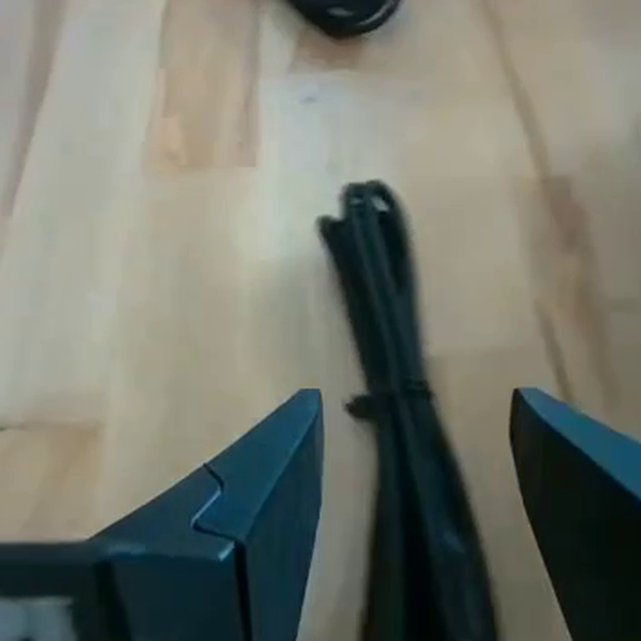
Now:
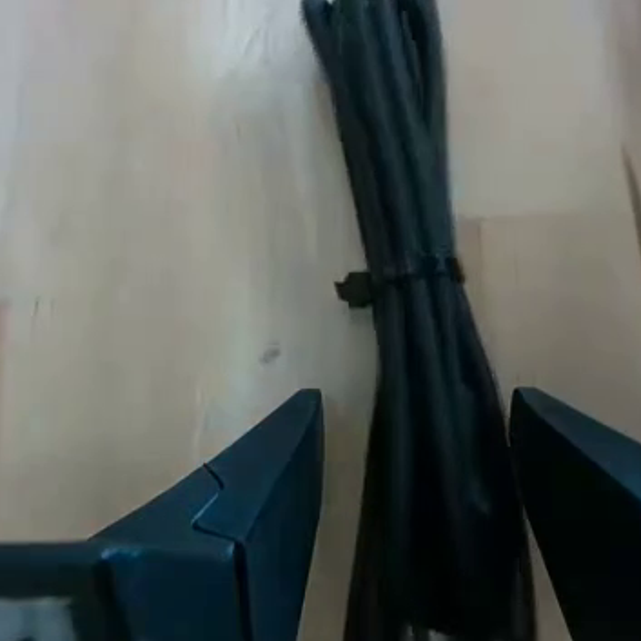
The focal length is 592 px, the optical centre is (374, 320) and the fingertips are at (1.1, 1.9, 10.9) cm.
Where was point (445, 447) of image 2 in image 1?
[424, 505]
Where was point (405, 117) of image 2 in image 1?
[387, 286]
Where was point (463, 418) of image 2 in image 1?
[437, 485]
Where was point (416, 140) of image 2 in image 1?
[395, 302]
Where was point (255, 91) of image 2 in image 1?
[281, 274]
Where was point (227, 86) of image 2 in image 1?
[261, 271]
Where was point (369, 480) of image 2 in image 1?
[372, 544]
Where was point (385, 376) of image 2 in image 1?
[378, 466]
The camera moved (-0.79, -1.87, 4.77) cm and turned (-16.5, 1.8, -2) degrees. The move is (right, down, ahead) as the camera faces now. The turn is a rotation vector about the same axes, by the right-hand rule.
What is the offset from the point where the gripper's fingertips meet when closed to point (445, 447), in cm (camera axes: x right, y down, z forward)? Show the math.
Same point in image 1: (424, 505)
Lens distortion: small
With the camera's turn undone = (424, 505) rotated by (16.5, -1.8, 2) degrees = (400, 330)
Shift in y = 330 - 447 = -117 px
Pixels from centre = 330 - 320 = 10 px
Depth = (focal length * move down - pixels from centre * move ahead) / shift = (592 * (-1.87) - 10 * 4.77) / (-117) = (-1107.04 - 47.7) / (-117) = -1154.74 / (-117) = 9.9 cm
Right of the camera = (x - centre x) * depth / focal length = (445 - 374) * 9.9 / 592 = 1.2 cm
Down from the camera = (y - centre y) * depth / focal length = (447 - 320) * 9.9 / 592 = 2.1 cm
From the fingertips = (right, down, depth) - fingertips = (1.2, 2.1, 9.9) - (1.1, 1.9, 10.9) = (0.1, 0.2, -1.0) cm
Between the fingers? yes
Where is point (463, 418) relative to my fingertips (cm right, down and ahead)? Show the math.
Same point in image 1: (437, 485)
Lens distortion: small
With the camera's turn undone = (437, 485) rotated by (16.5, -1.8, 2) degrees = (414, 312)
Shift in y = 312 - 418 = -106 px
Pixels from centre = 312 - 320 = -8 px
Depth = (focal length * move down - pixels from centre * move ahead) / shift = (592 * (-1.87) - (-8) * 4.77) / (-106) = (-1107.04 - (-38.16)) / (-106) = -1068.88 / (-106) = 10.1 cm
Right of the camera = (x - centre x) * depth / focal length = (463 - 374) * 10.1 / 592 = 1.5 cm
Down from the camera = (y - centre y) * depth / focal length = (418 - 320) * 10.1 / 592 = 1.7 cm
From the fingertips = (right, down, depth) - fingertips = (1.5, 1.7, 10.1) - (1.1, 1.9, 10.9) = (0.4, -0.2, -0.8) cm
Between the fingers? yes
